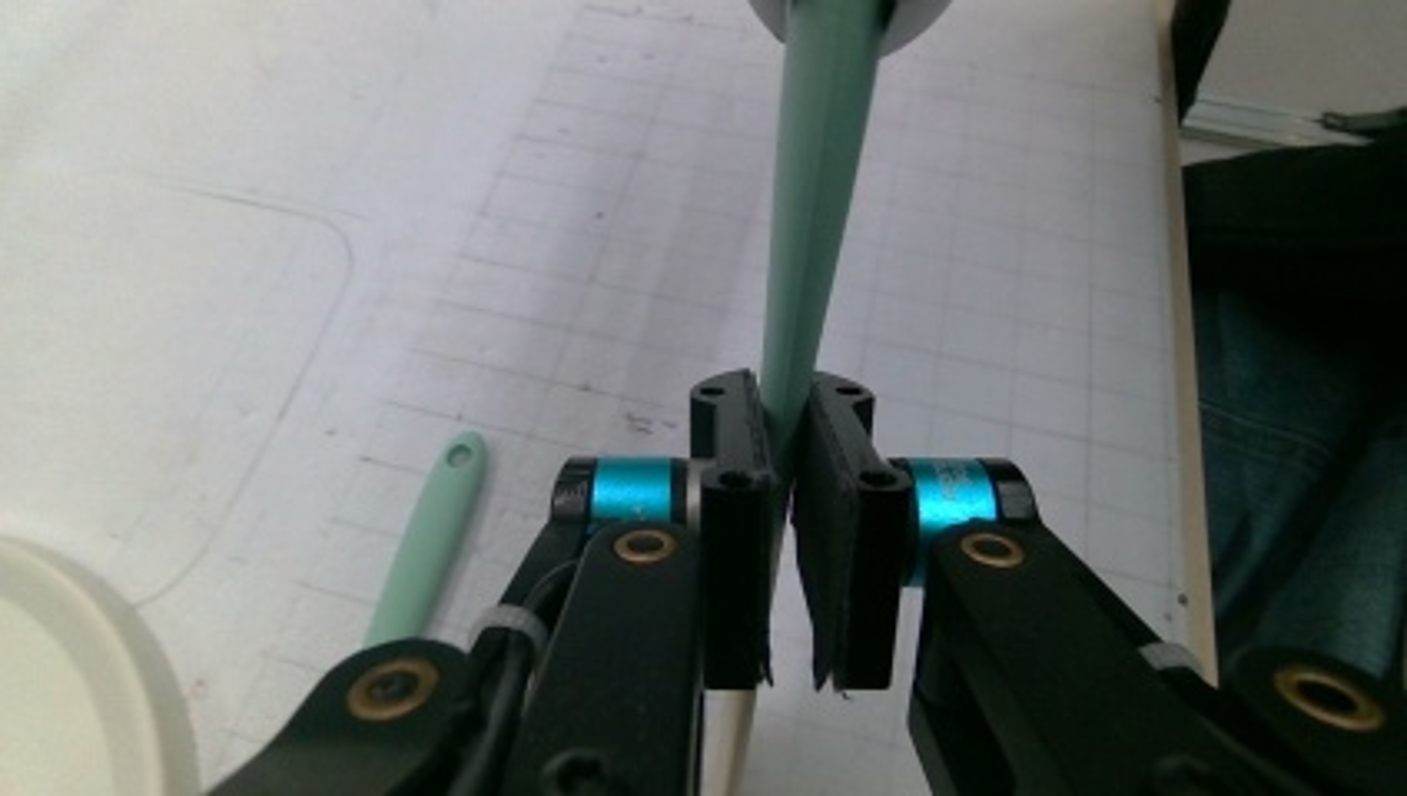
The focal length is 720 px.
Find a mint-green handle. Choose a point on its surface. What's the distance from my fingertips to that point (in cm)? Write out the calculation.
Where the fingertips would meet: pixel (770, 437), depth ≈ 11.2 cm
Mint-green handle: pixel (436, 525), depth ≈ 20.3 cm
Forward = object depth - fingertip depth = 20.3 - 11.2 = 9.1 cm
Right of the fingertips ≈ -8.6 cm
Down from the fingertips ≈ 3.1 cm
Distance = √(forward² + right² + down²) = √(9.1² + (-8.6)² + 3.1²) = 12.9 cm
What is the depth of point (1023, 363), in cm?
23.0
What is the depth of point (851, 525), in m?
0.07
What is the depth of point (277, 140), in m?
0.28
